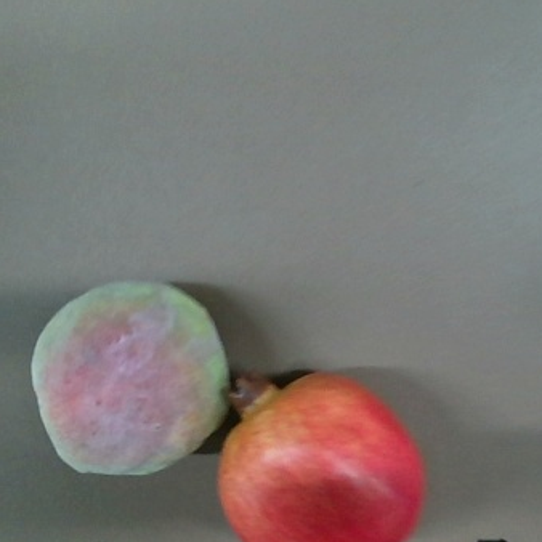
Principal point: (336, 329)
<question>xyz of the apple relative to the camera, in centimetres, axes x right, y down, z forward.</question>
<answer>[-0.5, 5.3, 21.9]</answer>
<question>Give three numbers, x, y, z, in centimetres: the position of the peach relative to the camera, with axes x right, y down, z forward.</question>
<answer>[-7.3, 1.6, 21.8]</answer>
